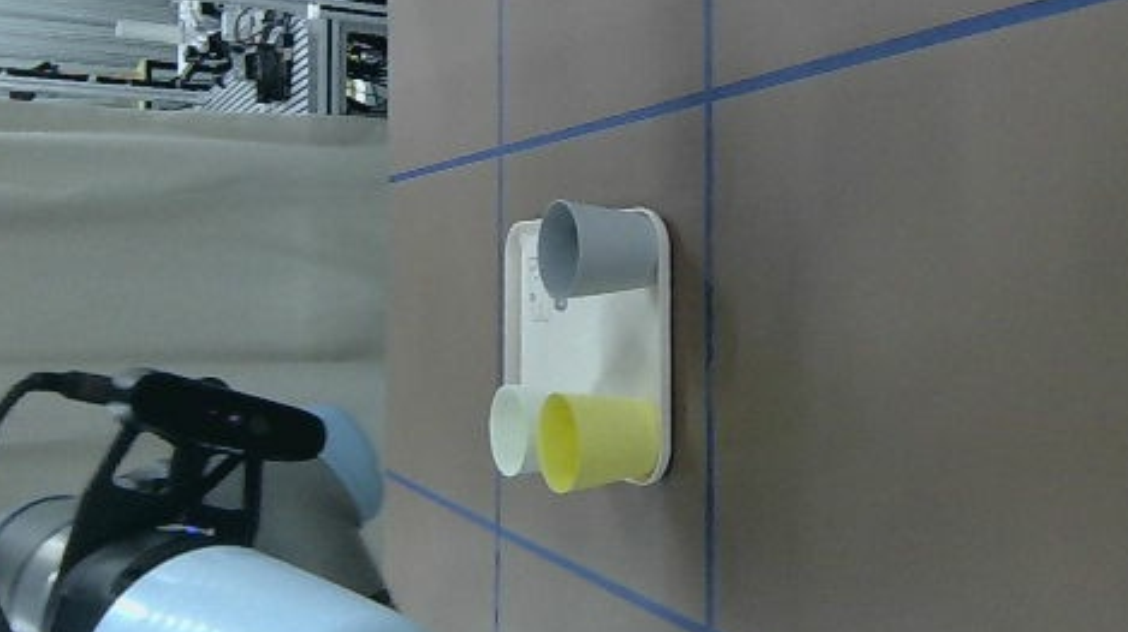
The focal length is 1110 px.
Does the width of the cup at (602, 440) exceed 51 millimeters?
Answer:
Yes
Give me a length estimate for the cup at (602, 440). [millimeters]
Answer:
95 millimeters
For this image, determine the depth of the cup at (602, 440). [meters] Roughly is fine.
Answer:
0.82 meters
